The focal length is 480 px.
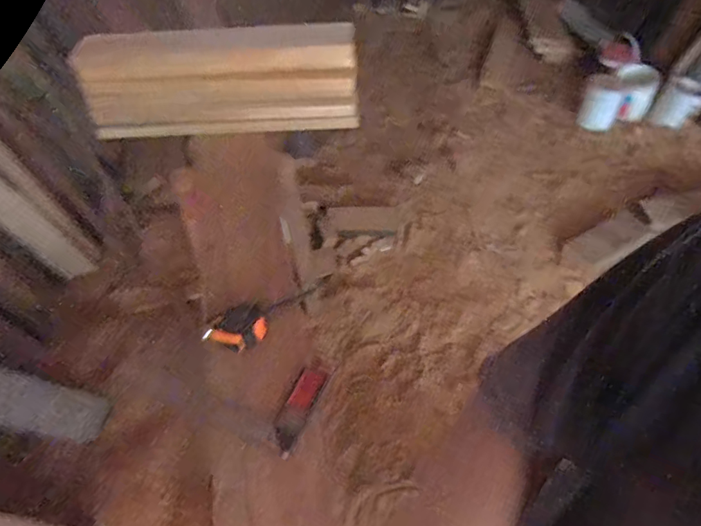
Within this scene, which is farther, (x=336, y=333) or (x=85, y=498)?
(x=336, y=333)

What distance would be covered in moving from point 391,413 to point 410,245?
64.6 centimetres

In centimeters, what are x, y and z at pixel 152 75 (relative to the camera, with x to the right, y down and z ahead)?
(-38.1, -36.1, 92.1)

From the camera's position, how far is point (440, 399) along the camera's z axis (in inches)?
56.98

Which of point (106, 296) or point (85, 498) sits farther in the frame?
point (106, 296)

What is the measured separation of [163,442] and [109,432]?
0.202m

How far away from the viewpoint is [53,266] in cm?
149.4

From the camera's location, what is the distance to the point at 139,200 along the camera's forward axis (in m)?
1.792

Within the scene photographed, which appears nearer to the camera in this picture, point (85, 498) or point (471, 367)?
point (85, 498)

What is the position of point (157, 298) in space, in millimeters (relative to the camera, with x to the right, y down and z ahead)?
(-689, 125, 1705)

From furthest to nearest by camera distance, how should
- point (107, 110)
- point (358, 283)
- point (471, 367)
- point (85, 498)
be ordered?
point (358, 283) > point (471, 367) > point (85, 498) > point (107, 110)

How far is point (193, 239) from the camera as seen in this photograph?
69.16 inches

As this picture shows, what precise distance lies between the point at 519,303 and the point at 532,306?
46 mm

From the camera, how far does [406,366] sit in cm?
152.7

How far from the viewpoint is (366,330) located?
158.9cm

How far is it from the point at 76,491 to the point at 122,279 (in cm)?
76.0

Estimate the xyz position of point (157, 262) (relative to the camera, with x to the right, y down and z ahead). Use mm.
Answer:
(-717, -1, 1782)

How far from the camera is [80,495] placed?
110.6 cm

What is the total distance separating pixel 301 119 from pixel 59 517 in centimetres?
102.5

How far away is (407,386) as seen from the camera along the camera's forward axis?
1.470 m

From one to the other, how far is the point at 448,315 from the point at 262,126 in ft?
3.132

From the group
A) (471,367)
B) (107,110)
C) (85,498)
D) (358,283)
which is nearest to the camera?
(107,110)

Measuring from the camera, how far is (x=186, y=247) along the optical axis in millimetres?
1795
